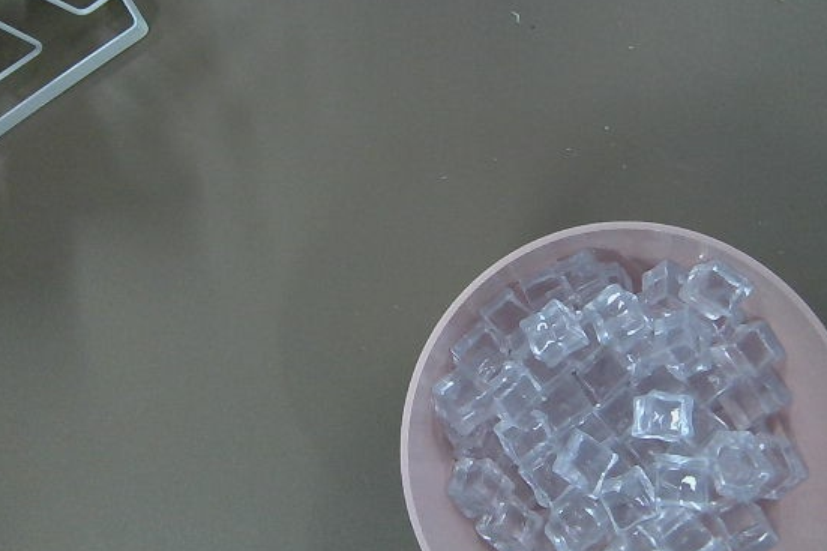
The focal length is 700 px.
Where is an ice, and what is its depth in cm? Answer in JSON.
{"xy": [661, 413], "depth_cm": 33.4}
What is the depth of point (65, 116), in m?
0.426
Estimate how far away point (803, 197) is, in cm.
39.6
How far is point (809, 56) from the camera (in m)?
0.401
